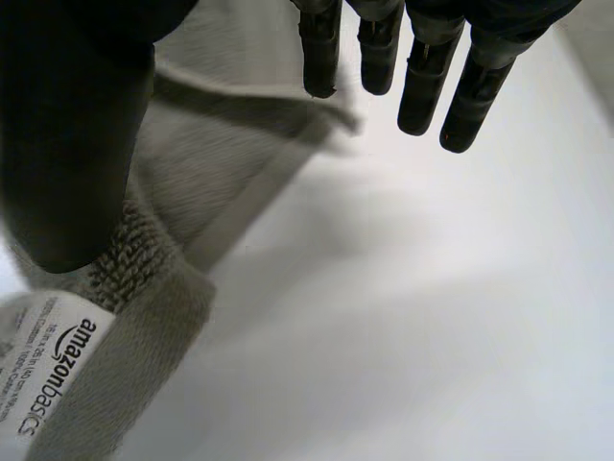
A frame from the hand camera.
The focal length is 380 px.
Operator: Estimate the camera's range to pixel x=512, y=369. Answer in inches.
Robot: ~12.6in
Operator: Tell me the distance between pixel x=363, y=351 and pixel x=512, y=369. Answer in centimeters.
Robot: ~14.3cm
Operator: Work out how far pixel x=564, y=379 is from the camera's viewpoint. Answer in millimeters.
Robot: ~339mm
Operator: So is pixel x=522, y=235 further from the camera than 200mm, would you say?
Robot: yep
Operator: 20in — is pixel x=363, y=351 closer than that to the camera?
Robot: yep
